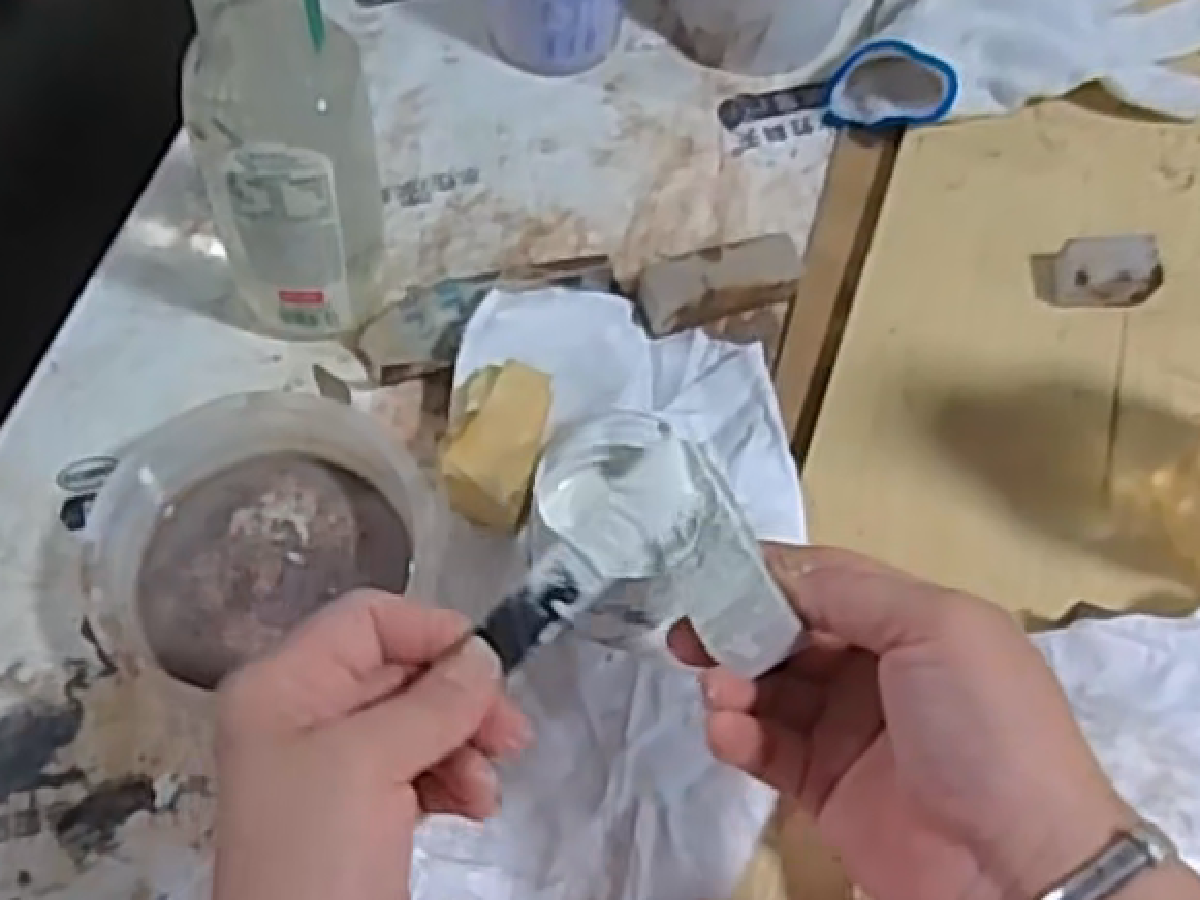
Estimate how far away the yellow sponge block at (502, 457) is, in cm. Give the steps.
Edge pixels: (519, 362), (468, 521)
Real span: about 6.6 cm
Apparent span = sqrt((519 - 468)^2 + (521 - 362)^2) = 167 px
Focal length: about 1310 px
Distance from the camera = focal length * real span / apparent span = 1310 * 6.6 / 167 = 51.8 cm
